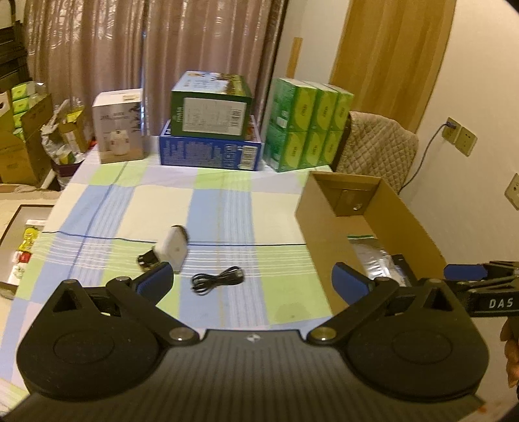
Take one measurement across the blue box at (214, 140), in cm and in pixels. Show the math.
Real size: about 28.0 cm
Edge pixels: (159, 138), (263, 143)
Size in pixels = sqrt((263 - 159)^2 + (143 - 138)^2) = 104 px
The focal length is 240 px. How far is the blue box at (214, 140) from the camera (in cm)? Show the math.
Depth = focal length * real size / size in pixels = 240 * 28.0 / 104 = 64.6 cm
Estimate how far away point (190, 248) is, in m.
0.458
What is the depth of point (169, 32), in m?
1.152
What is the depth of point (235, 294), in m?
0.398
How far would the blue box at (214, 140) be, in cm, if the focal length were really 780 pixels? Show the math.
Depth = focal length * real size / size in pixels = 780 * 28.0 / 104 = 210.0 cm
